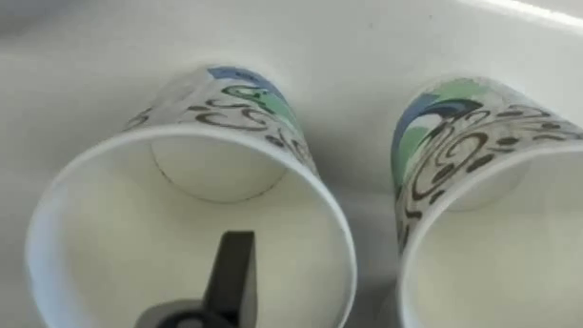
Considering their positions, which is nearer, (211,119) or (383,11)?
(211,119)

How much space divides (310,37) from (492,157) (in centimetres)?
11.6

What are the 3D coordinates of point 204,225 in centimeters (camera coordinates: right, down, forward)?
(-3.5, 2.5, 28.5)

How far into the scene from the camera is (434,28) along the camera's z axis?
0.905 feet

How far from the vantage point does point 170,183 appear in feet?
0.965

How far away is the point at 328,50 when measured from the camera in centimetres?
27.9

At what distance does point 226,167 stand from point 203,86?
0.213ft

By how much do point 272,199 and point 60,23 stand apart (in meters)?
0.107

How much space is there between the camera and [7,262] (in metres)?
0.316

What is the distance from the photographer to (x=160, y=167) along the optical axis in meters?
0.292

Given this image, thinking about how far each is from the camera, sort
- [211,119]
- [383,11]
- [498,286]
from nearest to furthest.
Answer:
[211,119], [498,286], [383,11]

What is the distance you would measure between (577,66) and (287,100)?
0.394ft

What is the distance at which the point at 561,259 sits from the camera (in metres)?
0.228

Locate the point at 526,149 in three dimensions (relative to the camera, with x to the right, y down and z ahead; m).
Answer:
(0.060, -0.004, 0.177)

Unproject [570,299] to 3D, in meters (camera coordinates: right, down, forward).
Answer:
(0.087, 0.043, 0.216)

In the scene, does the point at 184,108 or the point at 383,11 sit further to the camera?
the point at 383,11

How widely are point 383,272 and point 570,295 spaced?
11.4cm

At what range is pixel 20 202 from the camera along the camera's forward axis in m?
0.304

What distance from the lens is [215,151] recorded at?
0.960 ft

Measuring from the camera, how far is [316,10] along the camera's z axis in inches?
10.73

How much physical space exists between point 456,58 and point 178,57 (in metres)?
0.112

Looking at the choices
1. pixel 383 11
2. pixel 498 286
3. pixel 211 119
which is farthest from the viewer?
pixel 383 11
